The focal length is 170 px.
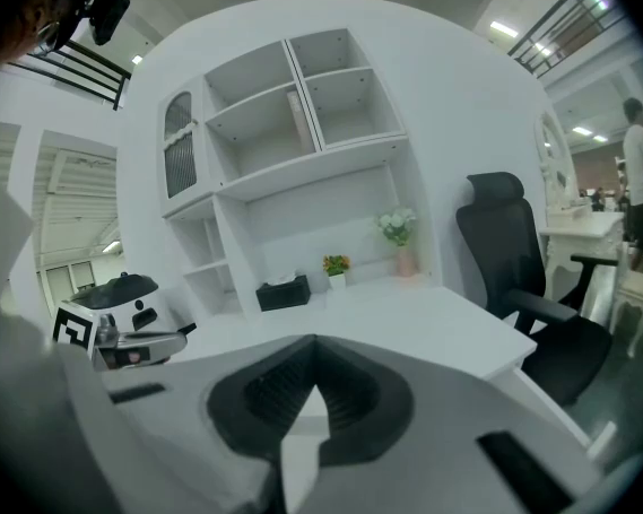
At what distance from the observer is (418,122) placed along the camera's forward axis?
62.6 centimetres

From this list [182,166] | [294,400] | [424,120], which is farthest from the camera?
[424,120]

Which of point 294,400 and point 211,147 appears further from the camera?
point 211,147

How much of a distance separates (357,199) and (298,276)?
432mm

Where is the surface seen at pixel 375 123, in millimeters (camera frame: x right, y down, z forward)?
(235, -571, 601)

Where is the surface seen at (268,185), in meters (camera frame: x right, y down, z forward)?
(-0.210, -0.283, 0.628)

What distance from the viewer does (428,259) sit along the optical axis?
21.66 inches

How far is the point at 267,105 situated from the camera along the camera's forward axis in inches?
20.33

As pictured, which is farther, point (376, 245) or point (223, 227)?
point (376, 245)

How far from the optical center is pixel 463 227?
59.8 cm

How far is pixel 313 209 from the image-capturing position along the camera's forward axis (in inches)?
29.31

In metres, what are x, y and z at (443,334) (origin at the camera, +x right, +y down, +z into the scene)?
(0.260, 0.167, 0.301)

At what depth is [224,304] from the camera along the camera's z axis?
0.813 metres

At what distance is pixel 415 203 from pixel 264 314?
716 millimetres

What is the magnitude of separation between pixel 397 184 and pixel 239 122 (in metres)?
0.723

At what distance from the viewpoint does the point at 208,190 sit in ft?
1.677

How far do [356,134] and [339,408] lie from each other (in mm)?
873

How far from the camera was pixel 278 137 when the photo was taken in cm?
69.1

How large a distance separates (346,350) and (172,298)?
4.375 feet

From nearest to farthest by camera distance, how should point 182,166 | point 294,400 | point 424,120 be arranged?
point 294,400 < point 182,166 < point 424,120

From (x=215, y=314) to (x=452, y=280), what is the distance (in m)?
1.195

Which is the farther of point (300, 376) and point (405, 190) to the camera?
point (405, 190)

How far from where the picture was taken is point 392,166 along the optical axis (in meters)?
0.641
